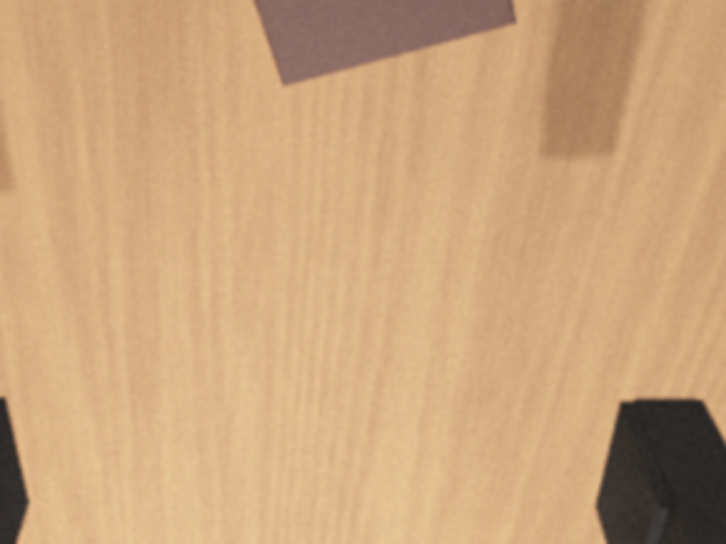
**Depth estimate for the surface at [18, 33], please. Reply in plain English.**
The camera is 0.134 metres from the surface at [18, 33].

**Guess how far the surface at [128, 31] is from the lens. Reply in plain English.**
The surface at [128, 31] sits about 0.135 metres away.

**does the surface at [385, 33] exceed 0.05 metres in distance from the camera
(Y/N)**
Y

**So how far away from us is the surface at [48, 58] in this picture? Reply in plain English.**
Its depth is about 0.137 metres.

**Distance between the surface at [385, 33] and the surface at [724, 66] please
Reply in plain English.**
0.067 metres

